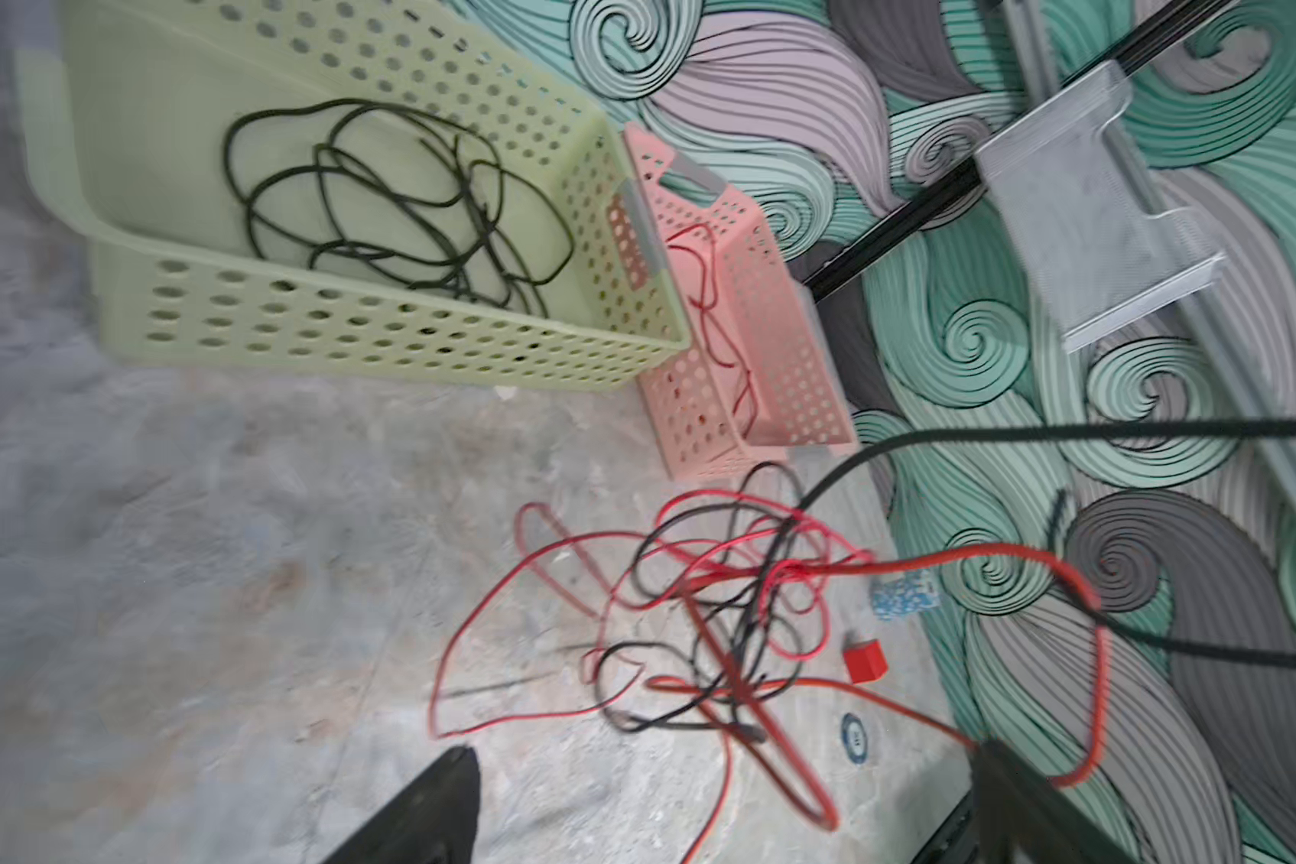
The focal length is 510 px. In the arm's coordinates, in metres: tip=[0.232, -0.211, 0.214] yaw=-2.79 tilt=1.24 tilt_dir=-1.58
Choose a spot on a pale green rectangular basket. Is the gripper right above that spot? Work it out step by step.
Pale green rectangular basket: at (134, 74)
Going straight down, the gripper lands at: (367, 819)
Gap right in the picture: about -0.207 m
Gap up in the picture: about 0.280 m
Picture right, in the arm's axes = (cos(yaw), sin(yaw)) = (cos(-2.79), sin(-2.79)) = (-0.939, -0.344)
Picture up, in the arm's axes = (-sin(yaw), cos(yaw)) = (0.344, -0.939)
Move = gap right * picture right + gap up * picture up = -0.207 * (-0.939, -0.344) + 0.280 * (0.344, -0.939) = (0.291, -0.192) m
New position = tip + move = (0.232, -0.211) + (0.291, -0.192) = (0.523, -0.403) m
Distance to move = sqrt(0.291^2 + (-0.192)^2) = 0.349 m
Lined up (within 0.02 m)? 0.349 >= 0.02, so no
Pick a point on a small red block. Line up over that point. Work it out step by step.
Small red block: at (864, 654)
Going straight down, the gripper lands at: (367, 819)
Gap right in the picture: about 0.385 m
Gap up in the picture: about 0.140 m
Picture right, in the arm's axes = (cos(yaw), sin(yaw)) = (cos(-2.79), sin(-2.79)) = (-0.939, -0.344)
Picture up, in the arm's axes = (-sin(yaw), cos(yaw)) = (0.344, -0.939)
Move = gap right * picture right + gap up * picture up = 0.385 * (-0.939, -0.344) + 0.140 * (0.344, -0.939) = (-0.313, -0.264) m
New position = tip + move = (0.232, -0.211) + (-0.313, -0.264) = (-0.081, -0.475) m
Distance to move = sqrt((-0.313)^2 + (-0.264)^2) = 0.409 m
Lined up already (within 0.02 m)? 0.409 >= 0.02, so no
